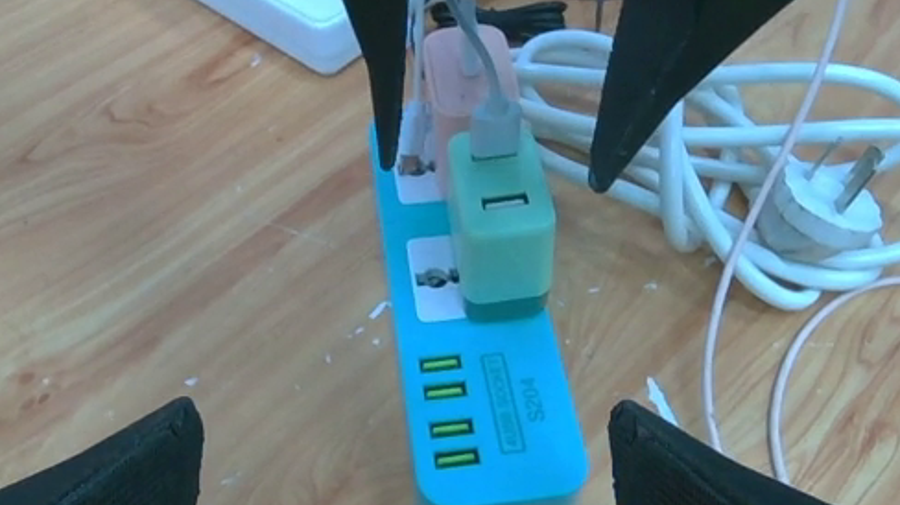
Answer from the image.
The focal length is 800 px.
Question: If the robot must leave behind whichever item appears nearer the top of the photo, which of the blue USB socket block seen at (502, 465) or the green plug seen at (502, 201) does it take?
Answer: The blue USB socket block.

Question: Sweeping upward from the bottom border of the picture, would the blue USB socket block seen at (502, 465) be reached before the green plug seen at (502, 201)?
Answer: Yes.

